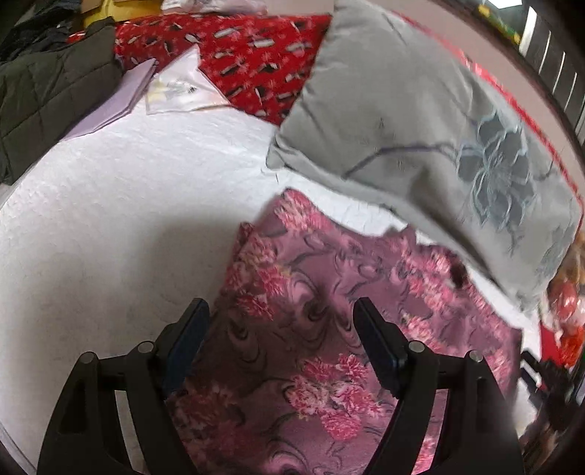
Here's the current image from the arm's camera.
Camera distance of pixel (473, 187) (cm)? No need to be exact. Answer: 23 cm
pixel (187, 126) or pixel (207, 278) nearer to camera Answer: pixel (207, 278)
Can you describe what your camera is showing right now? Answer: A crumpled maroon floral cloth lies on a white surface with a grey pillow and some red patterned fabric behind it, and black gripper fingers show at the bottom.
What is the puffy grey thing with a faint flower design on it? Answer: It looks like a pillow or cushion.
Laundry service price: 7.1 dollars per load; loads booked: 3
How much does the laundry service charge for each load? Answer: The laundry service charges 7.1 dollars per load.
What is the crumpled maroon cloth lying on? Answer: A white, sheet-like surface.
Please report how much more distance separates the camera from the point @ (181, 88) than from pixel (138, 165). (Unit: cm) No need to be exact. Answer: 12 cm
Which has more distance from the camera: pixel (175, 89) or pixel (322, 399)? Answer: pixel (175, 89)
